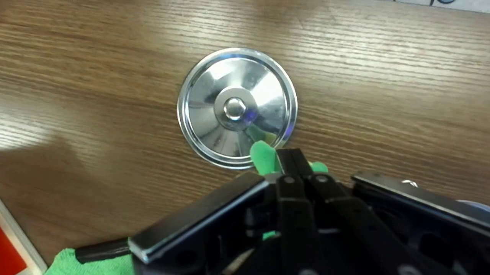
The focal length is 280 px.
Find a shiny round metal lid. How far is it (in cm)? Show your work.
Pixel: (237, 105)
Opposite edges: (186, 140), (285, 72)
Apparent size = √((285 − 186)² + (140 − 72)²) = 120 px
Real size ≈ 9.9 cm
Distance from the camera = focal length × real size ÷ apparent size = 280 × 9.9 ÷ 120 = 23.1 cm
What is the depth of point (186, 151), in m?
0.243
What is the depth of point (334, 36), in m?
0.223
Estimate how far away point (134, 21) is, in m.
0.242
